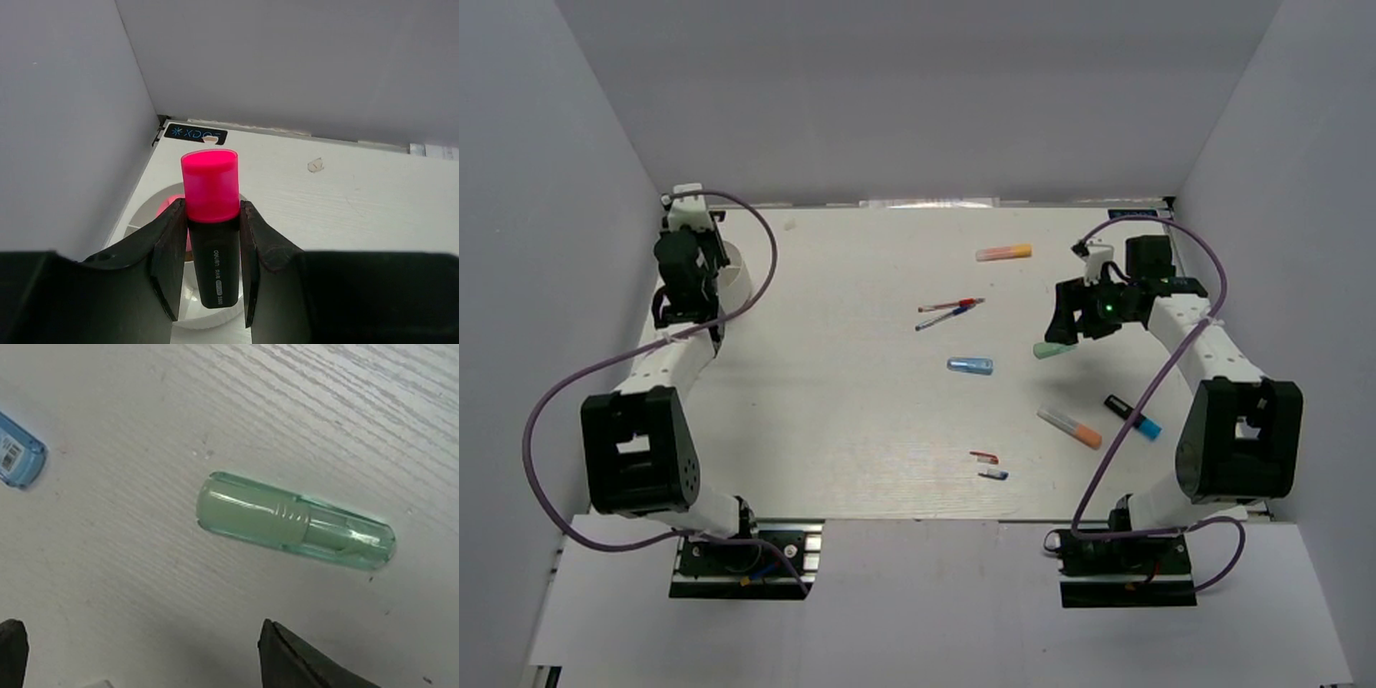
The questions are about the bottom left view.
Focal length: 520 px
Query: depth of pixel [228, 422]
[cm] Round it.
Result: Pixel [228, 422] sits 24cm from the camera.
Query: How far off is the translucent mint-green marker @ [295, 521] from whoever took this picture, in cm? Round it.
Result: The translucent mint-green marker @ [295, 521] sits 23cm from the camera.
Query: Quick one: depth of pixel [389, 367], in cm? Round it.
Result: The camera sees pixel [389, 367] at a depth of 23cm.
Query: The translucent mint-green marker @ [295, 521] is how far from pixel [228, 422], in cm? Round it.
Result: In the real scene, pixel [228, 422] and the translucent mint-green marker @ [295, 521] are separated by 6cm, point to point.
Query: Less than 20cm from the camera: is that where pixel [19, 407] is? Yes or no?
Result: no
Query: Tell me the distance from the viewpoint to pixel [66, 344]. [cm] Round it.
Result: The distance between the lens and pixel [66, 344] is 26cm.
